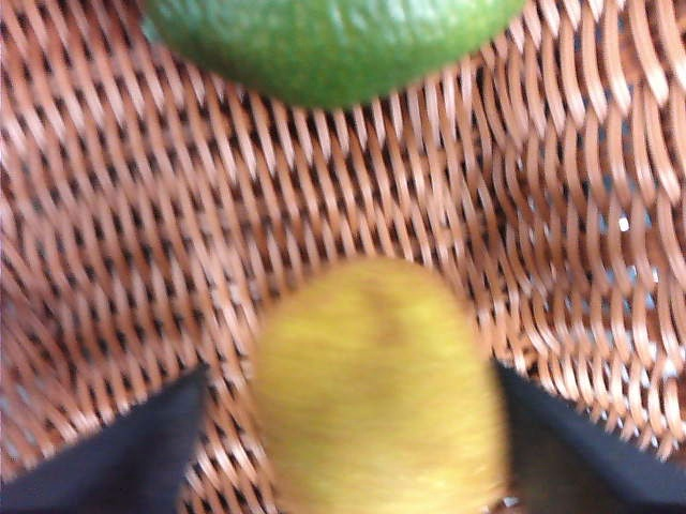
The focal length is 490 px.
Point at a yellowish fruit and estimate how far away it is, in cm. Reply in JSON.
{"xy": [375, 391], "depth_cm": 9.6}
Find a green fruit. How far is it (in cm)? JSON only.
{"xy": [333, 44], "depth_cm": 9.1}
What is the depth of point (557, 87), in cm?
11.4
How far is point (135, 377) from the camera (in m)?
0.140
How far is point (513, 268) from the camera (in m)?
0.143
